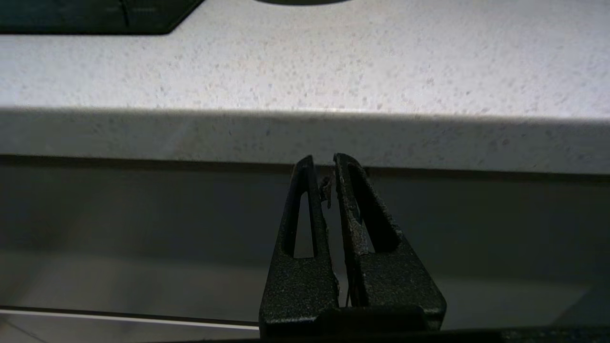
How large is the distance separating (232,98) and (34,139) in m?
0.132

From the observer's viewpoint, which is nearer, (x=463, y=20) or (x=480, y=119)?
(x=480, y=119)

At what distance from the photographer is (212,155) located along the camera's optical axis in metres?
0.193

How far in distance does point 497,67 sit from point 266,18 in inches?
7.66

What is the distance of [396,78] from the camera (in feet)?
0.640

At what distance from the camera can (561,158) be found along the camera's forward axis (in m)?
0.175

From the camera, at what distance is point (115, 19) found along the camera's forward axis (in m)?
0.273

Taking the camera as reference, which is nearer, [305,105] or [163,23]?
[305,105]

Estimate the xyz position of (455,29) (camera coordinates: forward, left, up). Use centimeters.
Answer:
(24.9, -12.2, 11.8)

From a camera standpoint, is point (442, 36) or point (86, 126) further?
point (442, 36)

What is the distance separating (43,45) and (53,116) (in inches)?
4.26

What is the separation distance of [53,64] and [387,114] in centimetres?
24.0

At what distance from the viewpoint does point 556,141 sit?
0.555 feet

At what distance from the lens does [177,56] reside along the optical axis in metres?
0.229

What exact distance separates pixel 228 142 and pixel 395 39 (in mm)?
153

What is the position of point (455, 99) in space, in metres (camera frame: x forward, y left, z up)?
(0.177, -0.086, 0.043)

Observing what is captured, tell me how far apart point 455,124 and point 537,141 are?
0.155 ft

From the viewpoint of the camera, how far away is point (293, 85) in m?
0.194

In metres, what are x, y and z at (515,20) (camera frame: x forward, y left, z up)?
(0.262, -0.179, 0.132)

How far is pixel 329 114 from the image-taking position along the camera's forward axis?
0.566ft

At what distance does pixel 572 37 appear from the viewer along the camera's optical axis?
0.234m
